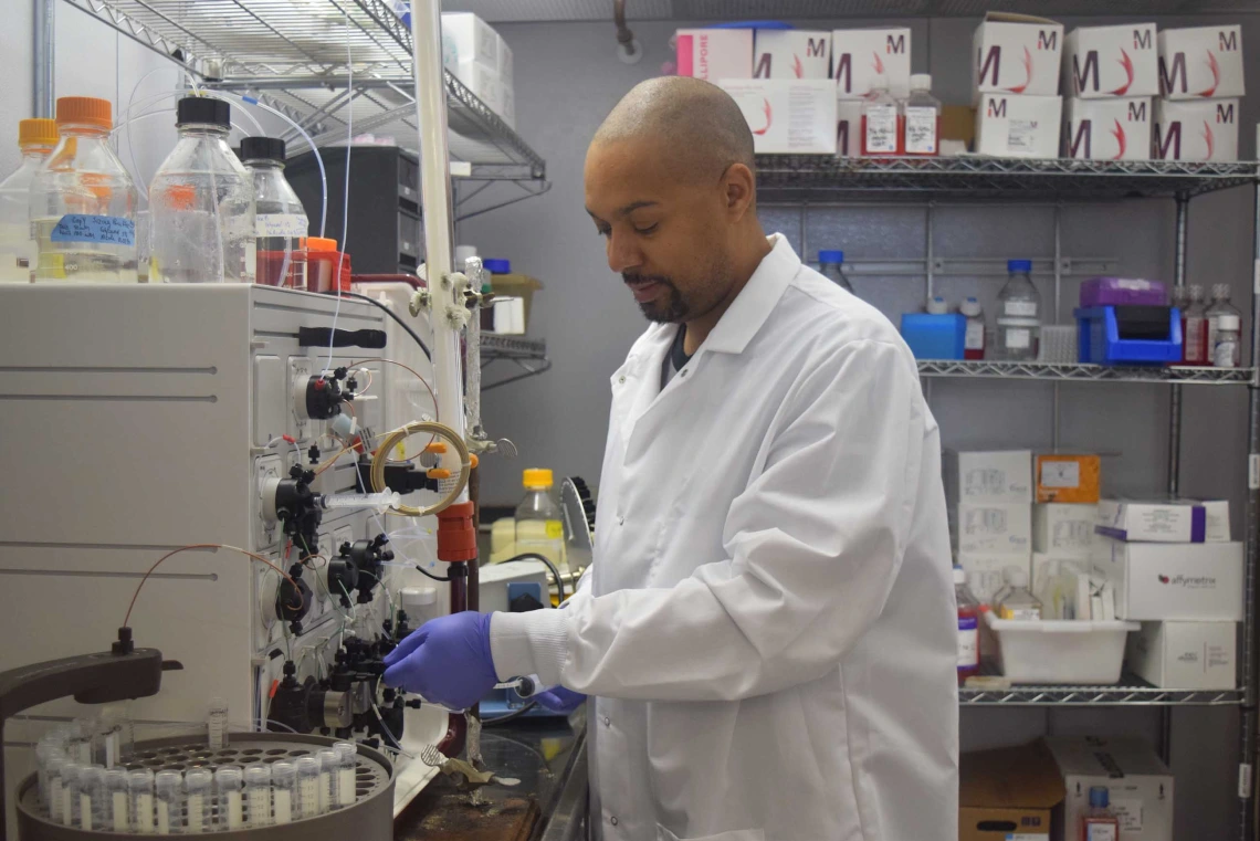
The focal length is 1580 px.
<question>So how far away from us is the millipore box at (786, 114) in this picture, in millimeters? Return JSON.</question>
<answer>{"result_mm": 3196}</answer>
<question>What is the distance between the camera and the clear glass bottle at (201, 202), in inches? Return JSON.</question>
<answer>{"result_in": 76.5}</answer>
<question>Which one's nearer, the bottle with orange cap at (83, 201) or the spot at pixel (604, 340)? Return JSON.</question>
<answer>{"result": "bottle with orange cap at (83, 201)"}</answer>
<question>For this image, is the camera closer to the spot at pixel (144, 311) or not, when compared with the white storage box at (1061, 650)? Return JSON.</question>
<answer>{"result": true}</answer>
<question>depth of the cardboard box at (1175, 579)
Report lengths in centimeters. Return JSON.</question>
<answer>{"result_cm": 327.1}</answer>
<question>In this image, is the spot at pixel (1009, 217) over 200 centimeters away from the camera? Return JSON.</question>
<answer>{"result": true}</answer>
